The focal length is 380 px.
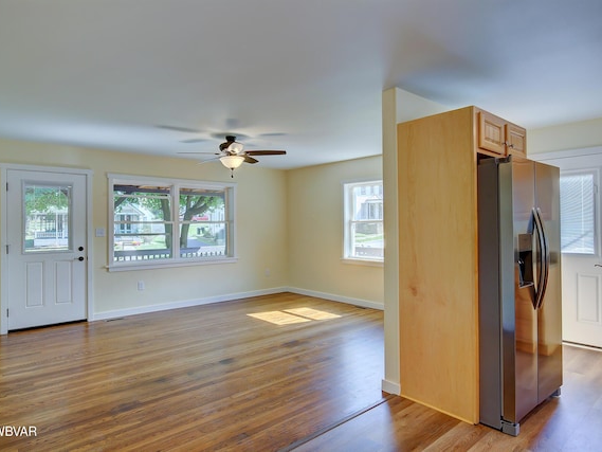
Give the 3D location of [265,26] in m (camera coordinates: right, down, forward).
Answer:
(-0.20, -1.09, 2.06)

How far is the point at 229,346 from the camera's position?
4085 millimetres

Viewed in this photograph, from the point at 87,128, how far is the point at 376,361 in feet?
12.9

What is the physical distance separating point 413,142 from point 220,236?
14.8ft

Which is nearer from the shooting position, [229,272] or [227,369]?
[227,369]

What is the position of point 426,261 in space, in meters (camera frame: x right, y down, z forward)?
(0.92, 0.26, 2.78)

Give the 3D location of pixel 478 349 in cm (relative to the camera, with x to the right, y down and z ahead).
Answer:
(117, 82, 252)

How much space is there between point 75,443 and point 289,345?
2.25 m

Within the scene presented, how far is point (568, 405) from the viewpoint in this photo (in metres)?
2.79

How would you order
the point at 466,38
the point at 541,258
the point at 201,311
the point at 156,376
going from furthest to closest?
the point at 201,311 → the point at 156,376 → the point at 541,258 → the point at 466,38

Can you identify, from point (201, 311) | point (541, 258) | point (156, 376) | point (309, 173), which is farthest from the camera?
point (309, 173)

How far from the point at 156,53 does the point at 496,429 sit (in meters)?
3.23

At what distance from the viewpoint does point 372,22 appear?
2034 mm

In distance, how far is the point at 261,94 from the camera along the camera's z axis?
123 inches

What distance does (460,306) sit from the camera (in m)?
2.59

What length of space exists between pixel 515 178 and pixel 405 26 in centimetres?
119

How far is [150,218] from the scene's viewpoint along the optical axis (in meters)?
5.78

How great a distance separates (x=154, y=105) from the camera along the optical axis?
3.33m

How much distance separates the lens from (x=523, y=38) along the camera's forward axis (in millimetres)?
2218

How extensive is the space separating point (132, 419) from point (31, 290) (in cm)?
321

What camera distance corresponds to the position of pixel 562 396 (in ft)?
9.66

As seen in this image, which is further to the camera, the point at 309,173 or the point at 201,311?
the point at 309,173

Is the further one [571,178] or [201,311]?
[201,311]
